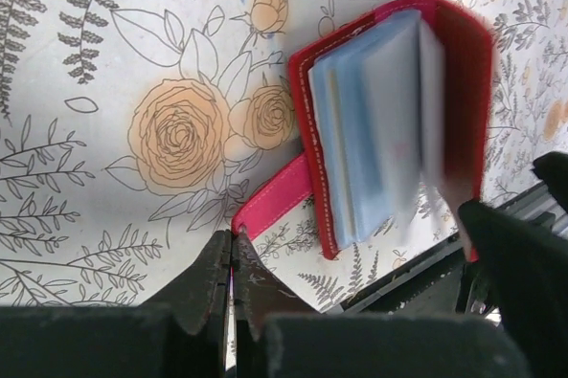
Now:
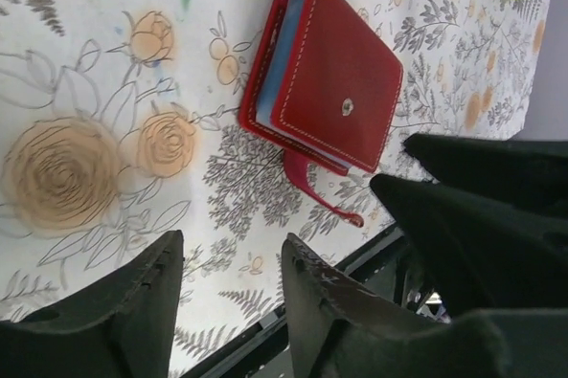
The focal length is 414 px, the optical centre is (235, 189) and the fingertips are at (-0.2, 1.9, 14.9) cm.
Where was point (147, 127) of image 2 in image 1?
[256, 98]
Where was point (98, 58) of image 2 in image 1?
[222, 24]
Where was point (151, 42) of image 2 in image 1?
[269, 14]
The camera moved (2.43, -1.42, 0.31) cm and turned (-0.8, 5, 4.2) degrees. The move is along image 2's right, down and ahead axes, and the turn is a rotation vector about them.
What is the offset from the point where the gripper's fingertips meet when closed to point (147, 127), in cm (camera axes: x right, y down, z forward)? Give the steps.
In image 1: (256, 98)
Lens distortion: small
Without the rotation = (256, 98) rotated by (0.8, -5, -4.2) degrees = (213, 92)
Shift in x = 213 − 147 = 66 px
Pixels from centre = 213 − 235 = -22 px
Depth = (focal length × move right − pixels from centre × move ahead) / shift = (414 × 2.43 − (-22) × 0.31) / 66 = (1006.02 − (-6.82)) / 66 = 1012.84 / 66 = 15.3 cm
Right of the camera = (x − centre x) × depth / focal length = (147 − 235) × 15.3 / 414 = -3.3 cm
Down from the camera = (y − centre y) × depth / focal length = (127 − 189) × 15.3 / 414 = -2.3 cm
From the fingertips = (right, down, depth) − fingertips = (-3.3, -2.3, 15.3) − (-0.2, 1.9, 14.9) = (-3.1, -4.2, 0.4) cm
Would the fingertips close on that exact spot? no
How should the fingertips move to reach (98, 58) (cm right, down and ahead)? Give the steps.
In image 1: (222, 24)
Lens distortion: small
Without the rotation = (222, 24) rotated by (0.8, -5, -4.2) degrees = (173, 19)
Shift in x = 173 − 98 = 75 px
Pixels from centre = 173 − 235 = -62 px
Depth = (focal length × move right − pixels from centre × move ahead) / shift = (414 × 2.43 − (-62) × 0.31) / 75 = (1006.02 − (-19.22)) / 75 = 1025.24 / 75 = 13.7 cm
Right of the camera = (x − centre x) × depth / focal length = (98 − 235) × 13.7 / 414 = -4.5 cm
Down from the camera = (y − centre y) × depth / focal length = (58 − 189) × 13.7 / 414 = -4.3 cm
From the fingertips = (right, down, depth) − fingertips = (-4.5, -4.3, 13.7) − (-0.2, 1.9, 14.9) = (-4.3, -6.2, -1.2) cm
Would the fingertips close on that exact spot? no
